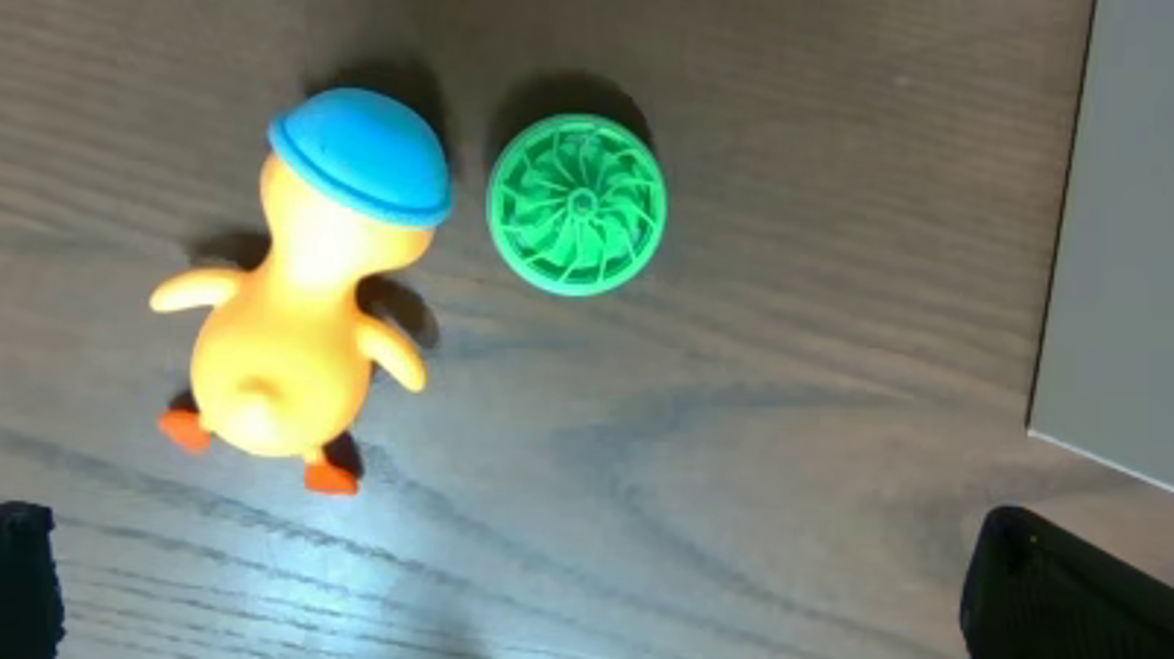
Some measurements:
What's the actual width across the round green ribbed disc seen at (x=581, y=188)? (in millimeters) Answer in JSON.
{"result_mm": 51}
